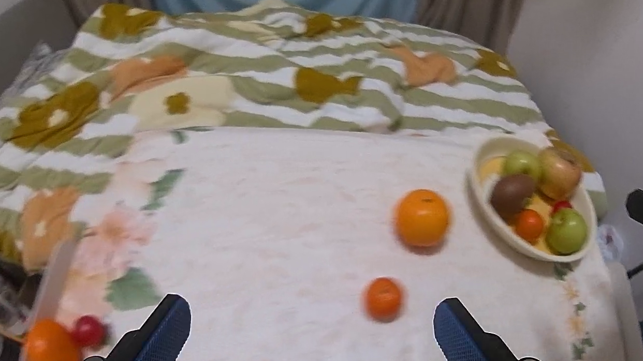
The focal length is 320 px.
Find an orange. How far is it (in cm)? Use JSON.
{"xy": [423, 220], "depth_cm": 28.3}
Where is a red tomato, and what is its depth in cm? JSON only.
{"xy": [87, 332], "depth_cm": 22.4}
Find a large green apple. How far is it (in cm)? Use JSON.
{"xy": [567, 234], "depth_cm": 27.2}
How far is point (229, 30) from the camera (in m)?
0.861
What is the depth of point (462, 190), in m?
0.361
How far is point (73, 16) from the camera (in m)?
1.019
